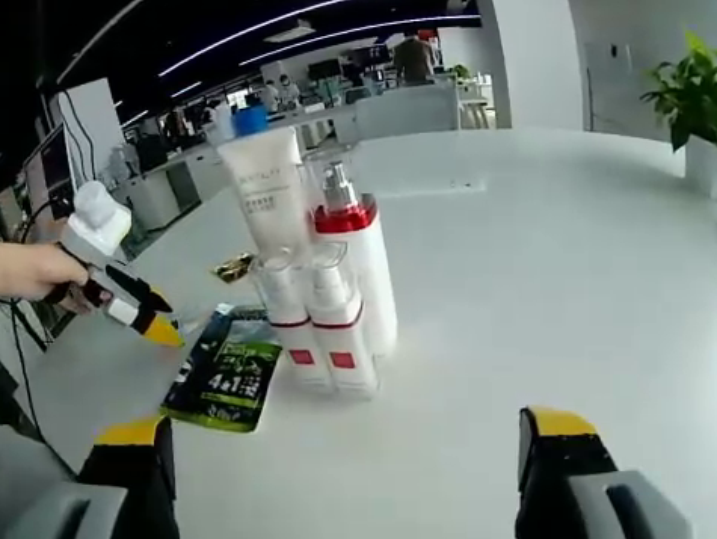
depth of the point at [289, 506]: 16 centimeters
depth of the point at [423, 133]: 102 centimeters
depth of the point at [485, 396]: 20 centimeters
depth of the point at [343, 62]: 422 centimeters
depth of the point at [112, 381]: 28 centimeters
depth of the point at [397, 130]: 116 centimeters
